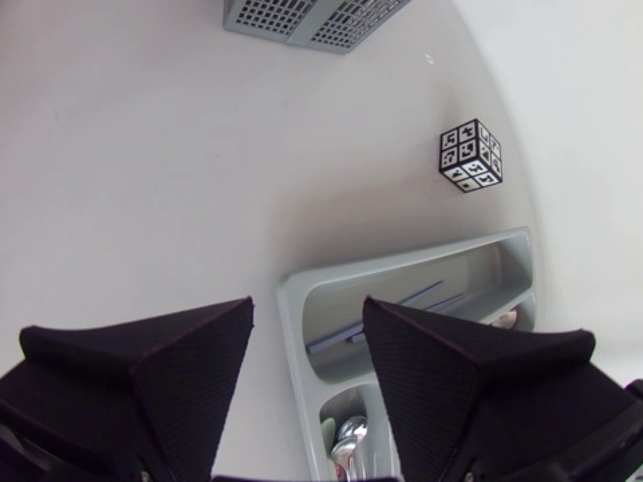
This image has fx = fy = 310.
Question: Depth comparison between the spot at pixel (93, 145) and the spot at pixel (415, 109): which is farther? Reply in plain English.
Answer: That would be the spot at pixel (415, 109).

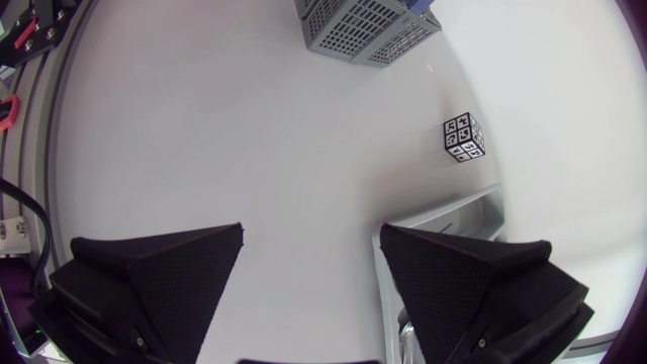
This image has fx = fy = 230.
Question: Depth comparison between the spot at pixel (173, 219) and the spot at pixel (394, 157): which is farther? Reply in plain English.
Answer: That would be the spot at pixel (394, 157).

